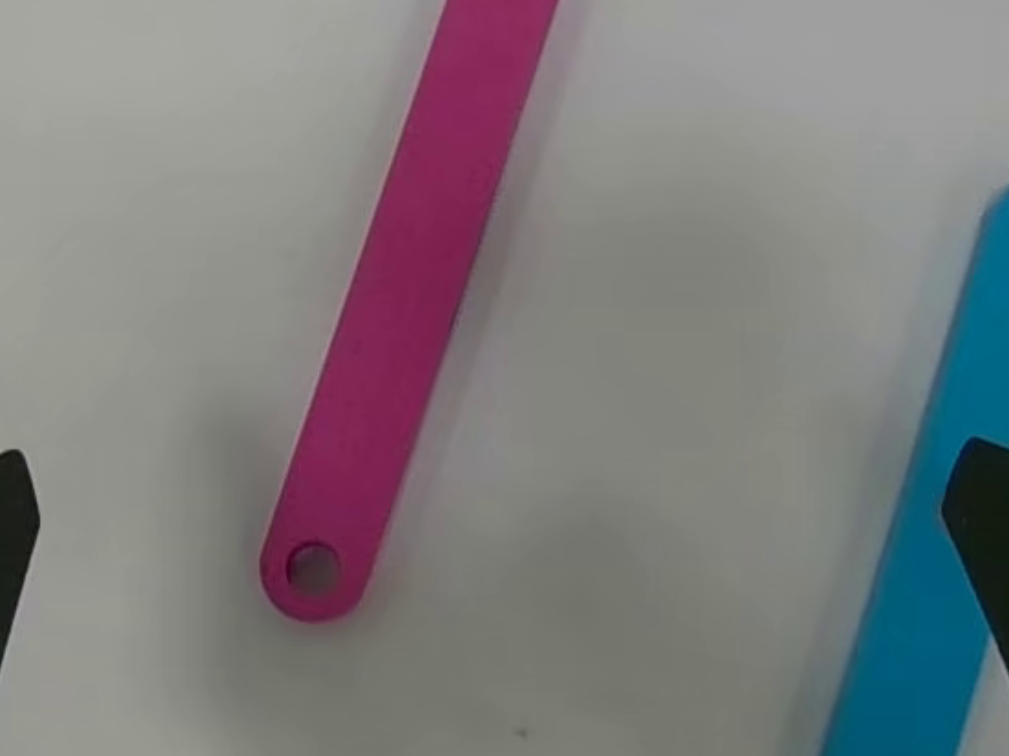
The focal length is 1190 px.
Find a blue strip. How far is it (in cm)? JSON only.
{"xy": [889, 753], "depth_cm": 18.2}
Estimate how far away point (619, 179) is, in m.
0.21
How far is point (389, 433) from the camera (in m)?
0.20
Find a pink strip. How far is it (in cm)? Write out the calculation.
Pixel: (385, 351)
Edge pixels: (361, 248), (465, 283)
Size in pixels = √((465 - 361)² + (283 - 248)²) = 110 px
Actual size ≈ 1.9 cm
Distance = focal length × actual size / size in pixels = 1190 × 1.9 / 110 = 20.6 cm
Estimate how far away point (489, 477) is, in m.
0.20
